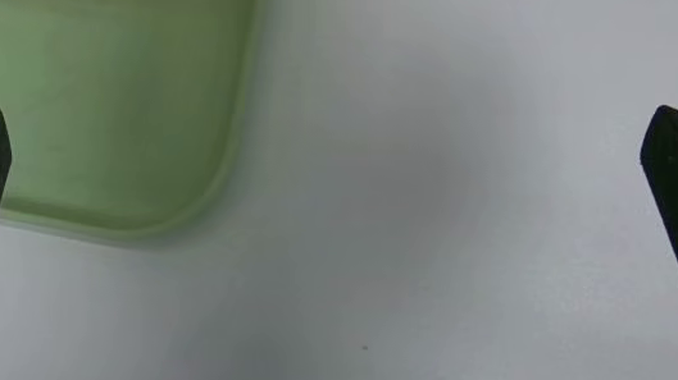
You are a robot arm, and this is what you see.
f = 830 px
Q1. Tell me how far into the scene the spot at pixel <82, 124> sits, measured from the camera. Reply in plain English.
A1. In this image, the depth of the spot at pixel <82, 124> is roughly 266 mm.

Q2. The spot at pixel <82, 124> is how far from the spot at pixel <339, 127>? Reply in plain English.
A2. The distance of the spot at pixel <339, 127> from the spot at pixel <82, 124> is about 84 mm.

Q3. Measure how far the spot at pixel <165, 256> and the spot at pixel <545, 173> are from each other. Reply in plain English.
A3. The direct distance between the spot at pixel <165, 256> and the spot at pixel <545, 173> works out to 118 mm.

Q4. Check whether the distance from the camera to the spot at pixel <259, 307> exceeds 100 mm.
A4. Yes

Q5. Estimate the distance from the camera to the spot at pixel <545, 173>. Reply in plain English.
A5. In this image, the depth of the spot at pixel <545, 173> is roughly 252 mm.

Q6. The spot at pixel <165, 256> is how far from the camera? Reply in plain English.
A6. The distance between the lens and the spot at pixel <165, 256> is 260 mm.

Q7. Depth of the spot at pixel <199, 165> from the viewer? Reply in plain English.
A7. From where the picture was taken, the spot at pixel <199, 165> is about 261 mm away.

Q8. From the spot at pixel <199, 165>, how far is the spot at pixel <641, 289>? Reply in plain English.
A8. Taking depth into account, the spot at pixel <199, 165> and the spot at pixel <641, 289> are 135 mm apart.

